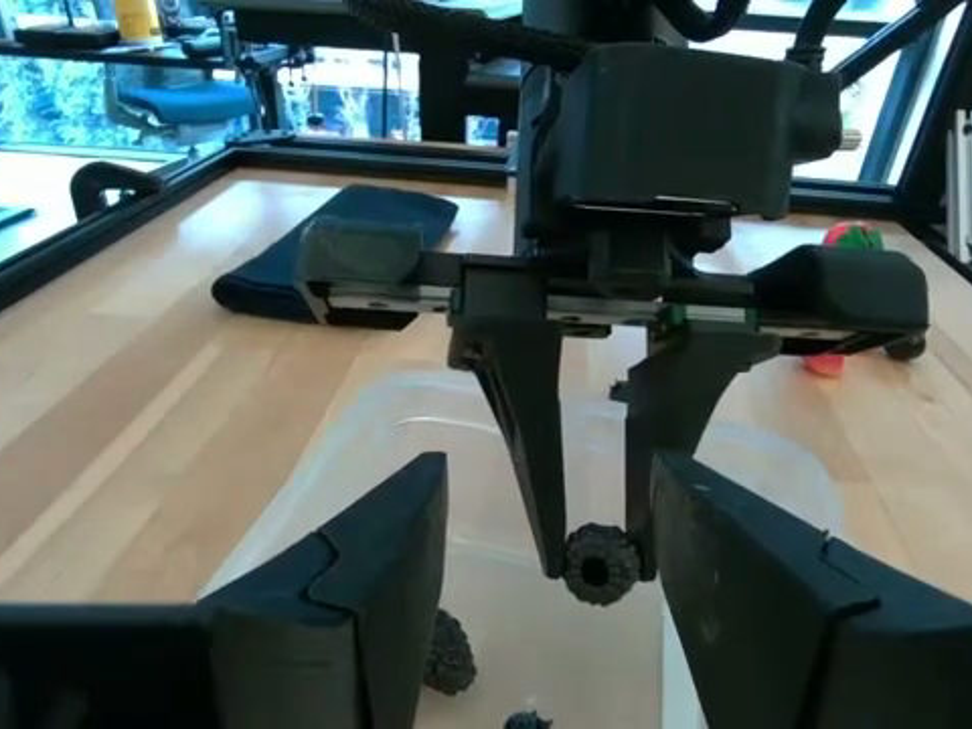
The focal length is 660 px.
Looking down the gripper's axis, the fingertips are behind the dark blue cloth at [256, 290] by 0.334 m.
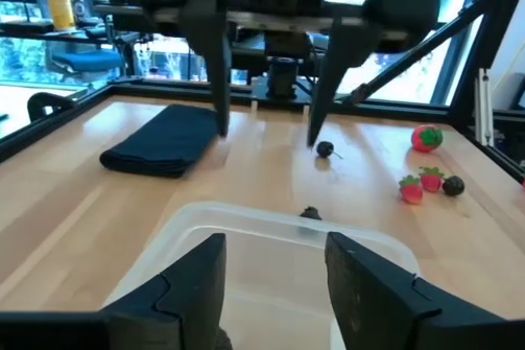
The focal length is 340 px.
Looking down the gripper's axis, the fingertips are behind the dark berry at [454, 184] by 0.329 m.
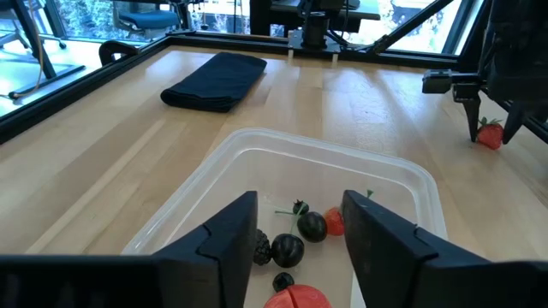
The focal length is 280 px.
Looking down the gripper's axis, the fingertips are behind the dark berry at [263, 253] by 0.085 m.
